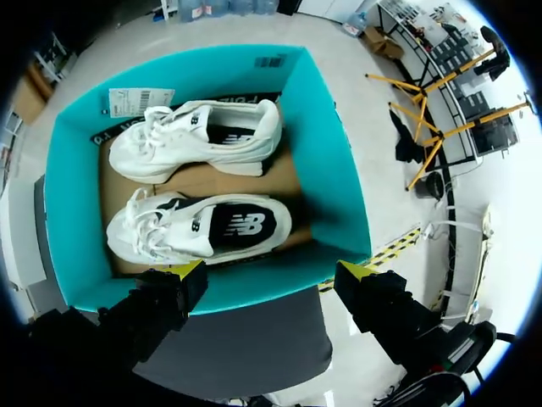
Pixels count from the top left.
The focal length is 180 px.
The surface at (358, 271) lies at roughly 8.6 centimeters from the camera.
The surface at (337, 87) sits 131.1 centimeters from the camera.
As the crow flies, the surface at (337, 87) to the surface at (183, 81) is 157.1 centimeters.
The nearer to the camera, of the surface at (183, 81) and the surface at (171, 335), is the surface at (183, 81).
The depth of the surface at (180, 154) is 20.0 centimeters.
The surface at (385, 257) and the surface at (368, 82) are 176.4 centimeters apart.
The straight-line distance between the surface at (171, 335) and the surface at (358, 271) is 37.5 centimeters.
